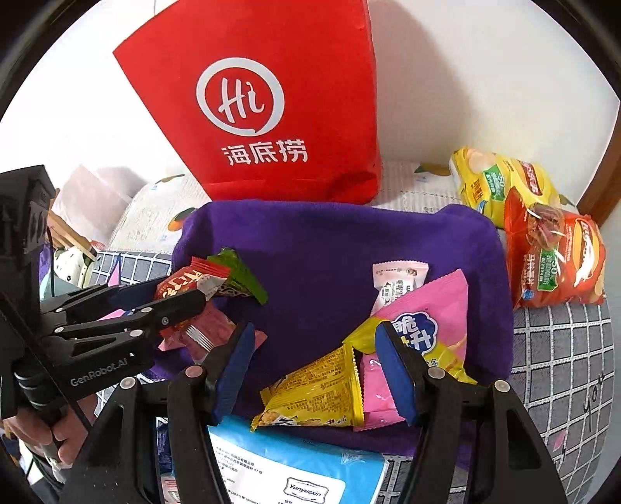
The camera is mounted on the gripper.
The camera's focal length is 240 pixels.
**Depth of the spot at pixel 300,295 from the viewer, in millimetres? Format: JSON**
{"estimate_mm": 229}

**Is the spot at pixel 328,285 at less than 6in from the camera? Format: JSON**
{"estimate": false}

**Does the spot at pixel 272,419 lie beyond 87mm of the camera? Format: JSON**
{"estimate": true}

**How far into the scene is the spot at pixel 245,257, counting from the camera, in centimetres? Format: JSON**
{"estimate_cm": 26.1}

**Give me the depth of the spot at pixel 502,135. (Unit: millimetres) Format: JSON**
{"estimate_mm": 226}

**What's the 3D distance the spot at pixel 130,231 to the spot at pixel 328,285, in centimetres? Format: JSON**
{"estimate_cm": 39.0}

